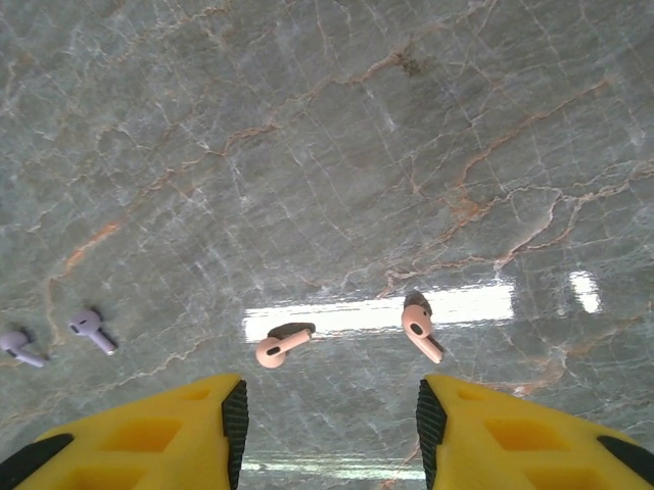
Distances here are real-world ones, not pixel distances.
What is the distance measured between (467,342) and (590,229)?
0.236 feet

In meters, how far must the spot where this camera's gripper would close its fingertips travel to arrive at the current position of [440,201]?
0.106

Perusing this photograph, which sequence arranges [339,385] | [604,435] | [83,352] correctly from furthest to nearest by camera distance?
[83,352]
[339,385]
[604,435]

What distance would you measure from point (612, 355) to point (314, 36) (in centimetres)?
18.8

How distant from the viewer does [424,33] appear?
15.5cm

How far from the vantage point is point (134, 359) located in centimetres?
25.0

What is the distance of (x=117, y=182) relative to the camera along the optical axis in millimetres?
213

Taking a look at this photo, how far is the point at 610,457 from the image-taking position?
5.7 centimetres

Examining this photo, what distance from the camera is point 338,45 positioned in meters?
0.164

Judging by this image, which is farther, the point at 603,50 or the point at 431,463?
the point at 603,50

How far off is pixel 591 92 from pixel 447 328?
0.113 metres

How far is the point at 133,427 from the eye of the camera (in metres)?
0.069

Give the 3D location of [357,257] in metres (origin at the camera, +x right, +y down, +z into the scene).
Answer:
(0.012, 0.008, 0.190)

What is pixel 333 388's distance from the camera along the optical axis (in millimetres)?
216

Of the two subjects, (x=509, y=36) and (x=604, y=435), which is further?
(x=509, y=36)

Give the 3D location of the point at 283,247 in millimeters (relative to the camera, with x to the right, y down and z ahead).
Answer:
(-24, 3, 199)

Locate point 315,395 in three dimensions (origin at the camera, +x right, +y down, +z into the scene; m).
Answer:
(-0.009, 0.085, 0.221)

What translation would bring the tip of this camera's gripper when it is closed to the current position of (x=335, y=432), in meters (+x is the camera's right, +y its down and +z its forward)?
(0.002, 0.073, 0.132)

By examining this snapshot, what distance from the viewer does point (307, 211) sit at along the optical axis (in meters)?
0.190

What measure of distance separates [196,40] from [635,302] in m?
0.220

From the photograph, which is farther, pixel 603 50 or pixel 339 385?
pixel 339 385

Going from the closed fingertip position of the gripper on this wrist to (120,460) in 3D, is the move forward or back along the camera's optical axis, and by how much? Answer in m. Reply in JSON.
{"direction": "back", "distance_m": 0.036}

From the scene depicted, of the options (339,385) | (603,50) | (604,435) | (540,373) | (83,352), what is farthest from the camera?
(83,352)

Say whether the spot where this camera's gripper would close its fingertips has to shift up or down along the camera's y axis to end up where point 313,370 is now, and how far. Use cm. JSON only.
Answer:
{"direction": "down", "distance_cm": 3.4}

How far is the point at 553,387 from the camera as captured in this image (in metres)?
0.184

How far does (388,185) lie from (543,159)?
6.2cm

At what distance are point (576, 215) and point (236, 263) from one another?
15.8cm
